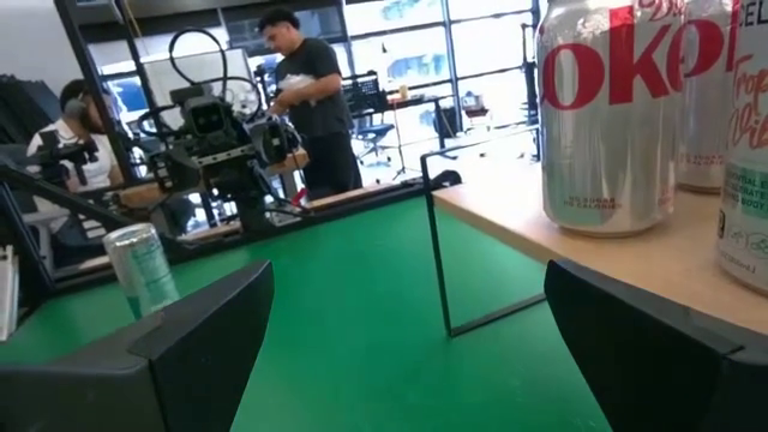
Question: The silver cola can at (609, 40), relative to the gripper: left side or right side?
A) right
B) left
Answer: A

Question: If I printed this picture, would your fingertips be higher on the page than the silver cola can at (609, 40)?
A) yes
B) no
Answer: B

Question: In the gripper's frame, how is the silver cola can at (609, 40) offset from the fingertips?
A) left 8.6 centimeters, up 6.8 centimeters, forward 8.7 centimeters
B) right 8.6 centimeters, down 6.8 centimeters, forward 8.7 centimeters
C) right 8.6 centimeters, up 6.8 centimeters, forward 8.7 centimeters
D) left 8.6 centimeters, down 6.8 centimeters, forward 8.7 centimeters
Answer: C

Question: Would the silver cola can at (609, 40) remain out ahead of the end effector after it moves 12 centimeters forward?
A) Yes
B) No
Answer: B

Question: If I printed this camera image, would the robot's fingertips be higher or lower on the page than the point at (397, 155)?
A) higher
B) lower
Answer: B

